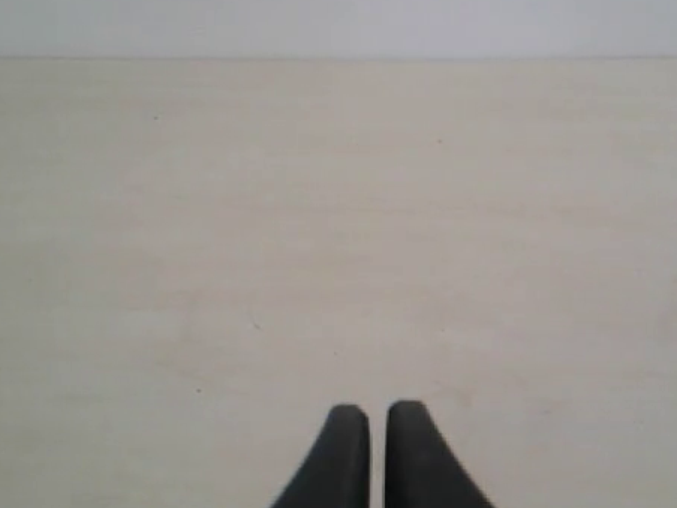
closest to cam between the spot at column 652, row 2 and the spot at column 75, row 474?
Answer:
spot at column 75, row 474
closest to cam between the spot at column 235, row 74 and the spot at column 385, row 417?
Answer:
spot at column 385, row 417
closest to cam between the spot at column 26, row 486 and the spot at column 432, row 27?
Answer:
spot at column 26, row 486
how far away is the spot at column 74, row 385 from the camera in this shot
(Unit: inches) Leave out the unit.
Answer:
14.3
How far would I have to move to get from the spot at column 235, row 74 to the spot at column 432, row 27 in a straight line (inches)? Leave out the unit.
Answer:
6.9
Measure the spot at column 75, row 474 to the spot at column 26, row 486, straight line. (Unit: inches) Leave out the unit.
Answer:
0.8
